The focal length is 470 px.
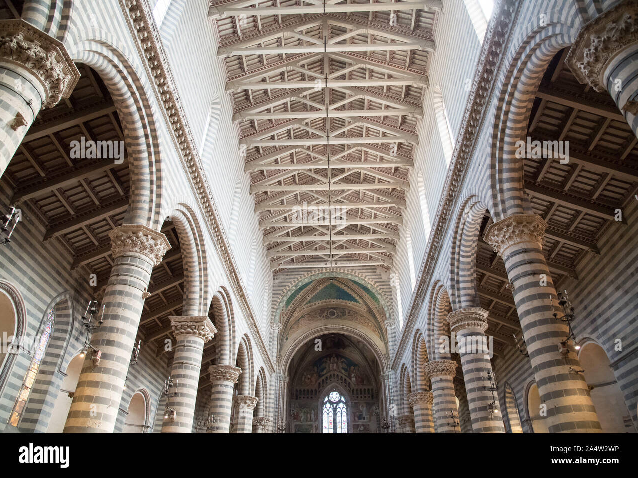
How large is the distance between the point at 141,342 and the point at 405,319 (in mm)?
12136

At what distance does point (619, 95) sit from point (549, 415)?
547cm

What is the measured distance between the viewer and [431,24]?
53.0 feet

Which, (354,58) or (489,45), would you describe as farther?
(354,58)

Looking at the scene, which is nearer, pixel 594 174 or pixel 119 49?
pixel 119 49

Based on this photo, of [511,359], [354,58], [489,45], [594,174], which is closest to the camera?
[489,45]

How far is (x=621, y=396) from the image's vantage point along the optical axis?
45.0 ft

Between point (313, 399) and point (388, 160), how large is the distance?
23.1 m

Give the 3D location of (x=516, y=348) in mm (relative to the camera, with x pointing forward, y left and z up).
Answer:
(20364, -8617, -4766)

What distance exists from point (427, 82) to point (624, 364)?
1101 centimetres

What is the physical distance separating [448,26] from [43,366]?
52.8 feet

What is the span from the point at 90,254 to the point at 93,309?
18.3 feet

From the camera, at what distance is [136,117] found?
10.2 m

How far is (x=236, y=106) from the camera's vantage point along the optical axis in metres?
18.7

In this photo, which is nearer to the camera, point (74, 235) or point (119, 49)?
point (119, 49)

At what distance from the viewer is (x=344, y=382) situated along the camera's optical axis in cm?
3822

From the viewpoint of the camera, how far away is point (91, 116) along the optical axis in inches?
440

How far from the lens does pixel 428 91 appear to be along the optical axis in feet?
56.9

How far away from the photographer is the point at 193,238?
45.0 ft

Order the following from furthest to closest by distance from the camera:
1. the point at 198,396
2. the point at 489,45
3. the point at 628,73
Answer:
1. the point at 198,396
2. the point at 489,45
3. the point at 628,73

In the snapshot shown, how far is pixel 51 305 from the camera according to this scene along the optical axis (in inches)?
541

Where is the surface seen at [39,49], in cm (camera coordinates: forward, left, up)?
(622, 373, 253)

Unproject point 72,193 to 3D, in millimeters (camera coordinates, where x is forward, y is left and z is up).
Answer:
(13387, 7059, 1299)
